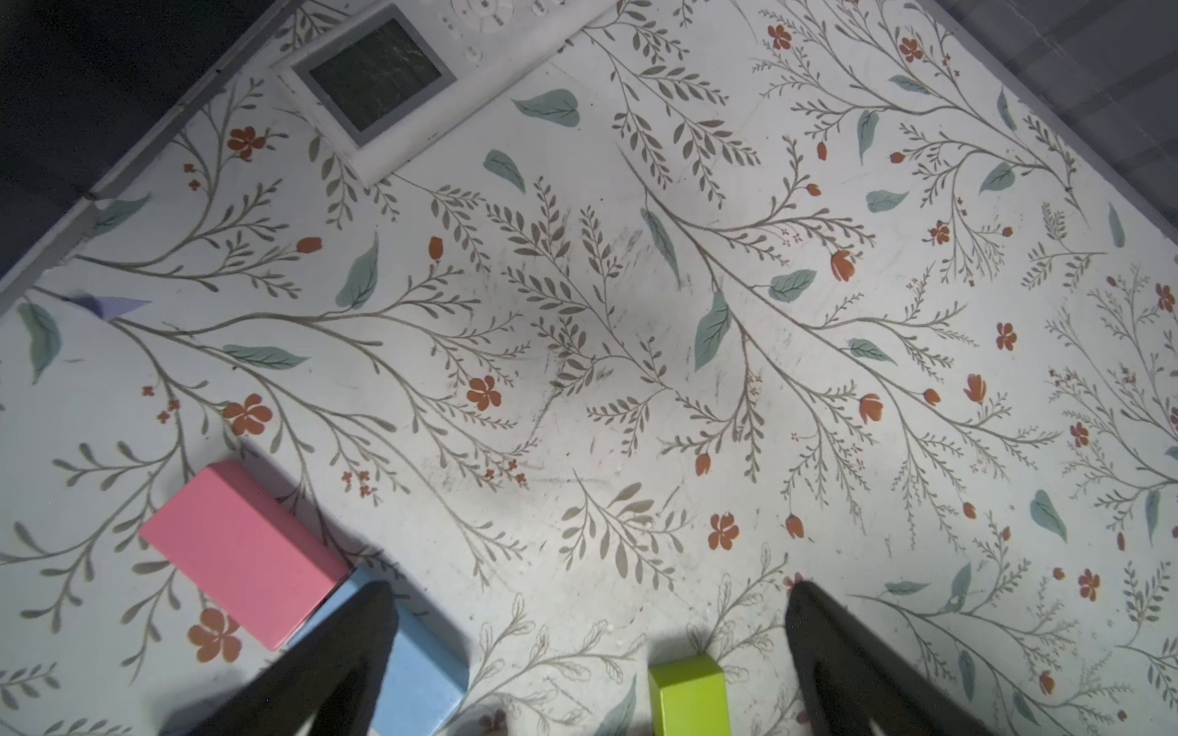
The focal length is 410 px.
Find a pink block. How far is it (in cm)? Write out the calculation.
Location: (223, 530)
Opposite edges: (180, 490), (311, 613)
Size in pixels = √((311 - 180)² + (613 - 490)²) = 180 px
Physical size ≈ 6.0 cm
Depth = focal length · physical size / size in pixels = 410 · 6.0 / 180 = 13.7 cm
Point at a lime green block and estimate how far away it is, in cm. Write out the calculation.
Location: (689, 693)
Opposite edges: (651, 701), (726, 694)
Size in pixels = √((726 - 651)² + (701 - 694)²) = 75 px
Physical size ≈ 3.2 cm
Depth = focal length · physical size / size in pixels = 410 · 3.2 / 75 = 17.5 cm
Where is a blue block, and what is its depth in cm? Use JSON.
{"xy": [423, 686], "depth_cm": 15.2}
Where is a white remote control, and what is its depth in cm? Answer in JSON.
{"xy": [407, 67], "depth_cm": 17.2}
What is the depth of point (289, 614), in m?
0.14
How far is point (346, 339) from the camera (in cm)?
17.2
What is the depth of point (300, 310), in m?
0.17
